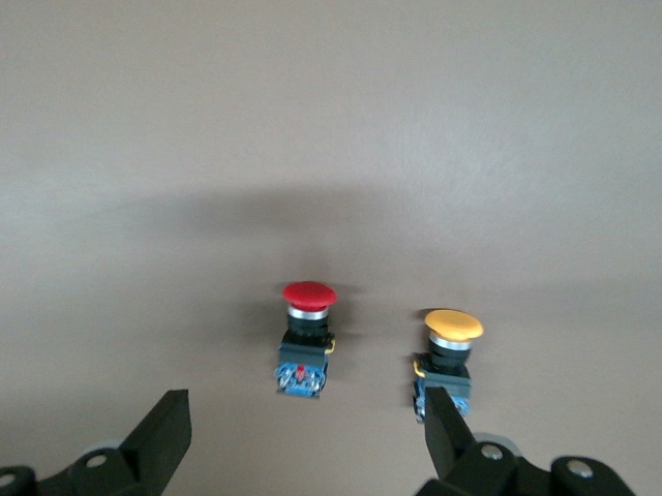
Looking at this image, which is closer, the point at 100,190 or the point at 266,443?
the point at 100,190

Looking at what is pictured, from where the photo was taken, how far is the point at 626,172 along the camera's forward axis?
27.1cm

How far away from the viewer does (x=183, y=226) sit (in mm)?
304

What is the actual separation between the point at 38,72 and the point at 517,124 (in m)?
0.35

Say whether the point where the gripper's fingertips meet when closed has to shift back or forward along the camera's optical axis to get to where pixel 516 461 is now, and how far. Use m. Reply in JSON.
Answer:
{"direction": "back", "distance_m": 0.063}

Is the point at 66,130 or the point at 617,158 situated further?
the point at 66,130

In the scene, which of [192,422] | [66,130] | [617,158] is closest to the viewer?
[617,158]

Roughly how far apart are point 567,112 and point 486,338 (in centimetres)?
16.8

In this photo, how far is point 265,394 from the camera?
320 millimetres

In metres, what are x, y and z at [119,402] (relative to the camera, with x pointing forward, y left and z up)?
(0.332, 0.179, -0.128)

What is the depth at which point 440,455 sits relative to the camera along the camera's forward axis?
5.01 inches

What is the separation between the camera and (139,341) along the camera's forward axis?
322 millimetres

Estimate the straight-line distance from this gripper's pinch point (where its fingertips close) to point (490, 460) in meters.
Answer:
0.08

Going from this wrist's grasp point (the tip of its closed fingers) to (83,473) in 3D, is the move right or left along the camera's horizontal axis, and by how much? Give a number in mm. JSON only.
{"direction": "left", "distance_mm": 51}

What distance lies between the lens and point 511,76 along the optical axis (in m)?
0.27

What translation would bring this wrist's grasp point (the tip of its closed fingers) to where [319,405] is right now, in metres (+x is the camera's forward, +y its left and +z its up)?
(0.154, 0.001, -0.065)

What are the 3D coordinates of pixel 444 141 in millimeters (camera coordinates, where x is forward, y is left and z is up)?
(278, -77, 76)

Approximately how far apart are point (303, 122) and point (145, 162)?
0.405 feet

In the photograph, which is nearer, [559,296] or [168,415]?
[168,415]

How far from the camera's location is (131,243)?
12.19 inches

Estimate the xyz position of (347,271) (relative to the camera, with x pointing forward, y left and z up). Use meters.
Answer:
(0.299, -0.010, -0.016)

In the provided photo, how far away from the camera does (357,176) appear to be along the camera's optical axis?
0.29m

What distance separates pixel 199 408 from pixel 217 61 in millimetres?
270

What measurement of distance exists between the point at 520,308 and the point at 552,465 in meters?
0.21

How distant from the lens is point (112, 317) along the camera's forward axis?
0.32 m

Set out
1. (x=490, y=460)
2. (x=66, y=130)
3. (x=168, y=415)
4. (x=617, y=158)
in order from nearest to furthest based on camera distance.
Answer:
(x=490, y=460) → (x=168, y=415) → (x=617, y=158) → (x=66, y=130)

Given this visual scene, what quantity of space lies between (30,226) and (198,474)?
24.5 cm
